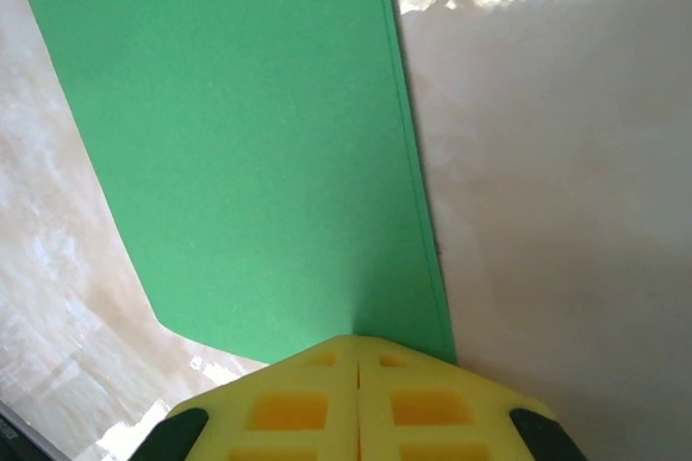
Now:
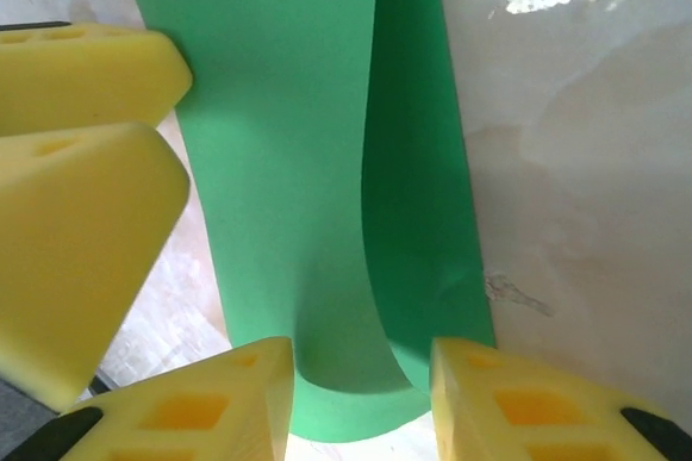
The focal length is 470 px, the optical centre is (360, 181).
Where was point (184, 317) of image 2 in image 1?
[62, 306]
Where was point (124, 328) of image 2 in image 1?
[1, 329]
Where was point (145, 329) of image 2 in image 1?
[23, 326]
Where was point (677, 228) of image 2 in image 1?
[567, 133]
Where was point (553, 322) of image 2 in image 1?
[443, 262]
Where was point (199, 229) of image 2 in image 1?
[70, 196]
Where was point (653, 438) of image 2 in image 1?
on the gripper
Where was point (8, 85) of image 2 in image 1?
out of view
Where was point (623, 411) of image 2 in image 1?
on the gripper
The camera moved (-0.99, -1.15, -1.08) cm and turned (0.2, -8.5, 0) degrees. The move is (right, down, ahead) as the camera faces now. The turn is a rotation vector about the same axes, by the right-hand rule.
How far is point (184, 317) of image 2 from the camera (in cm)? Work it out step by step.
Same point in image 1: (62, 306)
Lens distortion: small
Without the rotation = (62, 306) rotated by (-0.2, 8.5, 0) degrees = (152, 298)
Disparity in x = 152 - 184 = -32 px
Pixels from centre = 152 - 360 = -208 px
Depth = (focal length * move right - pixels from centre * move ahead) / disparity = (470 * (-0.99) - (-208) * (-1.08)) / (-32) = (-465.3 - 224.64) / (-32) = -689.94 / (-32) = 21.6 cm
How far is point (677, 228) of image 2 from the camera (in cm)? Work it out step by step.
Same point in image 1: (567, 133)
Lens distortion: small
Without the rotation = (567, 133) rotated by (-0.2, 8.5, 0) degrees = (657, 131)
Disparity in y = 131 - 228 = -97 px
Pixels from centre = 131 - 181 = -50 px
Depth = (focal length * move down - pixels from centre * move ahead) / disparity = (470 * (-1.15) - (-50) * (-1.08)) / (-97) = (-540.5 - 54) / (-97) = -594.5 / (-97) = 6.1 cm
